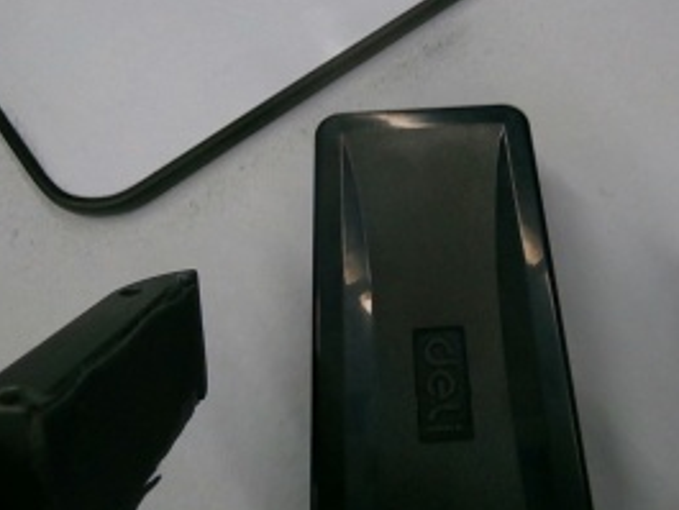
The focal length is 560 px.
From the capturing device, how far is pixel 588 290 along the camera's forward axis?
134 mm

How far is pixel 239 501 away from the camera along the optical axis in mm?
127

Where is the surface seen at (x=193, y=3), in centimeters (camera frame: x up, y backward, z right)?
(7.8, -17.9, -4.5)

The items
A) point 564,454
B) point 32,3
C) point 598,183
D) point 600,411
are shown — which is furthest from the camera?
point 32,3

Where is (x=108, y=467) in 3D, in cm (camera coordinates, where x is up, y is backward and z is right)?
(-2.4, -6.8, -2.6)

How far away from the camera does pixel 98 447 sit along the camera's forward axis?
0.07 metres

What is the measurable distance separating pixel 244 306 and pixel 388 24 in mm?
94

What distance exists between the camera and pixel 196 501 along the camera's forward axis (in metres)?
0.13

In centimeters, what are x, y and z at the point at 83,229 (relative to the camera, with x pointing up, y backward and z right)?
(0.7, -15.7, -6.7)

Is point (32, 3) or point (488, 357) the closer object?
point (488, 357)

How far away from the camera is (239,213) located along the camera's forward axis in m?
0.15

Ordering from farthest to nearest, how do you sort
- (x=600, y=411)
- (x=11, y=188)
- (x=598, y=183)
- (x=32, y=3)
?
1. (x=32, y=3)
2. (x=11, y=188)
3. (x=598, y=183)
4. (x=600, y=411)

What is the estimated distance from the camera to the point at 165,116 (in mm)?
163

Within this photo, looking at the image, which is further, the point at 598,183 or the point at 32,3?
the point at 32,3

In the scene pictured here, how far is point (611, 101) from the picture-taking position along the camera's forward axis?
153 mm

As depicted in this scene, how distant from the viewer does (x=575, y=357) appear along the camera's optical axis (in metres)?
0.13

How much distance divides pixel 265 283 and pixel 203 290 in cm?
1.6

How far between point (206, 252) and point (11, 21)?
0.10m

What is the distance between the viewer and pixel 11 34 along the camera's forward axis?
182 mm

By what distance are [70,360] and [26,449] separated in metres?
0.01

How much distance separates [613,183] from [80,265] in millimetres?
143

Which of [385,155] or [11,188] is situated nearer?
[385,155]
